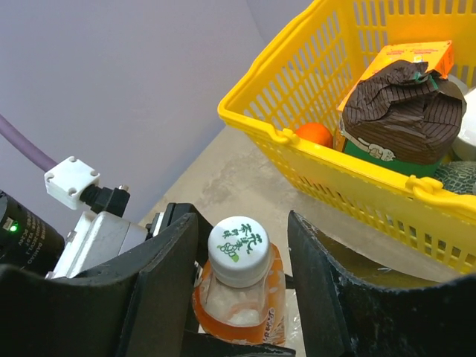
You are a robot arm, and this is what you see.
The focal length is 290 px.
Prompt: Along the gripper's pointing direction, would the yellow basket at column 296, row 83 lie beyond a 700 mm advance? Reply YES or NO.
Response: NO

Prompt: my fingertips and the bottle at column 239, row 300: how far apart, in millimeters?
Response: 47 mm

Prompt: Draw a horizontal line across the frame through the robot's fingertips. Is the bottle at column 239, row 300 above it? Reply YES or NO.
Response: NO

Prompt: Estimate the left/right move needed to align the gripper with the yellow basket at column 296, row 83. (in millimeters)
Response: Right 89 mm

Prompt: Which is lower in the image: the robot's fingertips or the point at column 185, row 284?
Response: The point at column 185, row 284

